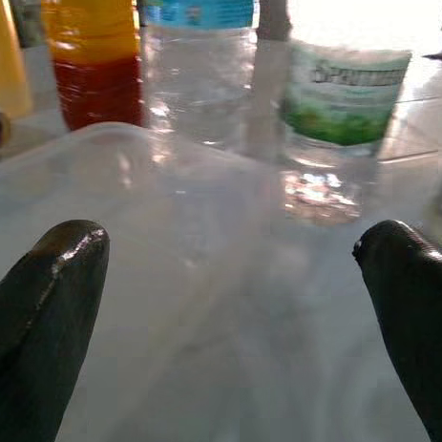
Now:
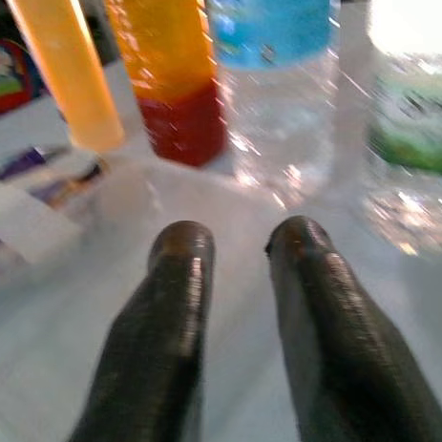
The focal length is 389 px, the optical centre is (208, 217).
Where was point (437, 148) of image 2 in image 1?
[338, 118]
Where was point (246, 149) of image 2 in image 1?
[163, 114]
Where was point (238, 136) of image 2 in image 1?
[156, 100]
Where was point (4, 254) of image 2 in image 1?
out of view
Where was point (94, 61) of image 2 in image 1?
[6, 15]
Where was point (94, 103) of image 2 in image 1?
[0, 60]
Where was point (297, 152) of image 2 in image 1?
[213, 120]
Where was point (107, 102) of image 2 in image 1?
[16, 64]
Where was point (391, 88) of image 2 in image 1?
[304, 58]
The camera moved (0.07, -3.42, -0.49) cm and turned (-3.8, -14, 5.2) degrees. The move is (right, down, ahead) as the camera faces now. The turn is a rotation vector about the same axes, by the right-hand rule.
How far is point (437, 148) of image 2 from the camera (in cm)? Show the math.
Same point in image 1: (338, 118)
Lens distortion: small
Corrected for the turn = (338, 118) rotated by (3.8, 14, -5.2) degrees = (447, 58)
Parallax in y = 58 - 148 = -90 px
Pixels from centre = 58 - 217 = -159 px
Depth = (focal length * move down - pixels from centre * move ahead) / parallax = (389 * (-3.42) - (-159) * (-0.49)) / (-90) = (-1330.38 - 77.91) / (-90) = -1408.29 / (-90) = 15.6 cm
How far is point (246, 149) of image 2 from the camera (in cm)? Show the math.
Same point in image 1: (163, 114)
Lens distortion: small
Corrected for the turn = (163, 114) rotated by (3.8, 14, -5.2) degrees = (248, 86)
Parallax in y = 86 - 149 = -63 px
Pixels from centre = 86 - 217 = -131 px
Depth = (focal length * move down - pixels from centre * move ahead) / parallax = (389 * (-3.42) - (-131) * (-0.49)) / (-63) = (-1330.38 - 64.19) / (-63) = -1394.57 / (-63) = 22.1 cm
